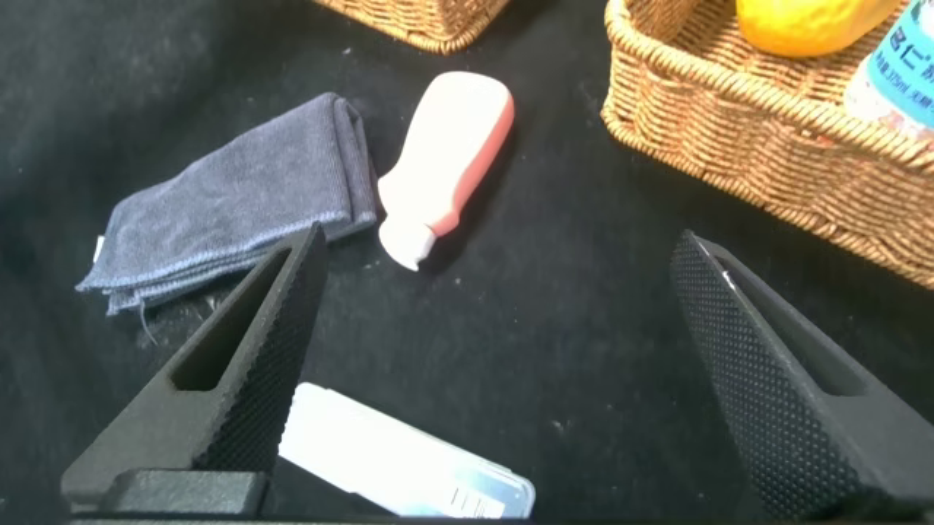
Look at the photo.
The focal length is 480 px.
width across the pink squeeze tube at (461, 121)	4.6 centimetres
